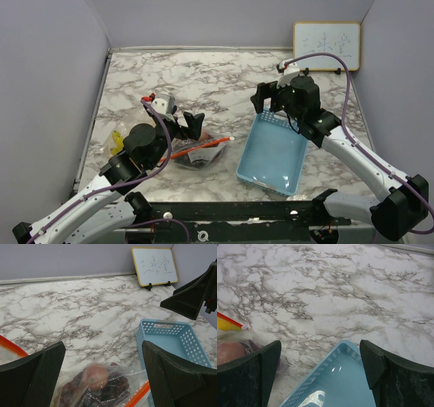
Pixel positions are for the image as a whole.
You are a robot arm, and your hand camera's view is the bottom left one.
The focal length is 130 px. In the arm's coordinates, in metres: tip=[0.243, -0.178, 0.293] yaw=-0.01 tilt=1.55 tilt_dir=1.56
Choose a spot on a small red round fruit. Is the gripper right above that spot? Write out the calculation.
Small red round fruit: pixel (96, 376)
Going straight down, the gripper lands at: (92, 379)
Offset right in the picture ≈ 0.008 m
Offset up in the picture ≈ 0.008 m
Picture right, in the arm's axes = (cos(yaw), sin(yaw)) = (cos(-0.01), sin(-0.01)) = (1.000, -0.010)
Picture up, in the arm's axes = (-sin(yaw), cos(yaw)) = (0.010, 1.000)
Move = offset right × picture right + offset up × picture up = 0.008 × (1.000, -0.010) + 0.008 × (0.010, 1.000) = (0.008, 0.008) m
New position = tip + move = (0.243, -0.178) + (0.008, 0.008) = (0.251, -0.170) m
Length of the move = √(0.008² + 0.008²) = 0.011 m
Lined up (within 0.02 m)? 0.011 < 0.02, so yes
